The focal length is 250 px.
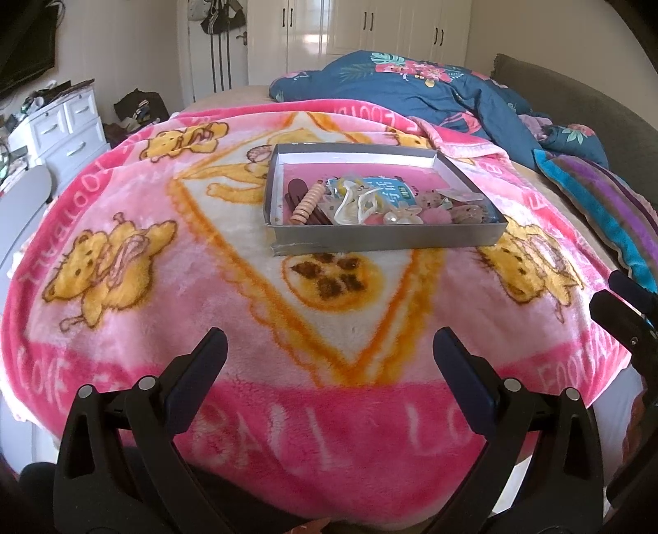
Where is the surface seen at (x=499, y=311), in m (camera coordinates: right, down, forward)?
(0.177, 0.051, 0.215)

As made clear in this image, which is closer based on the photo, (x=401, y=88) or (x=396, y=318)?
(x=396, y=318)

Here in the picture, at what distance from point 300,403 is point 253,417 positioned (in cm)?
3.4

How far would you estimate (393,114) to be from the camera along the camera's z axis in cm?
53.5

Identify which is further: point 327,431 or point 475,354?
point 475,354

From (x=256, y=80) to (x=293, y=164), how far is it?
2454mm

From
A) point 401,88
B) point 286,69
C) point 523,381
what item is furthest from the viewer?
point 286,69

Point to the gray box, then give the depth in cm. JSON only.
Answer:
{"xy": [387, 242], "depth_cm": 26.4}

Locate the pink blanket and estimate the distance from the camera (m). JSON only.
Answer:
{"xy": [123, 230], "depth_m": 0.272}

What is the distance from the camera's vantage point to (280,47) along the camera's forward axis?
1802mm

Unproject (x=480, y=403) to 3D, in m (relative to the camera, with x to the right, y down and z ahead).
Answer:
(0.049, 0.046, 0.062)

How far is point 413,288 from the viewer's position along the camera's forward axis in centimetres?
23.4

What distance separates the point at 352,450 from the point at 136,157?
61.3 cm

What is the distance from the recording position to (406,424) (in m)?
0.15

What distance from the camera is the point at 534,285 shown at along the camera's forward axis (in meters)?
0.24

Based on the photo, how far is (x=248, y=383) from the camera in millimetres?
158

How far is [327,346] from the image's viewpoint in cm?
18.8

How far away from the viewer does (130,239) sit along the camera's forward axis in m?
0.25

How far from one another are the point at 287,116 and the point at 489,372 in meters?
0.64
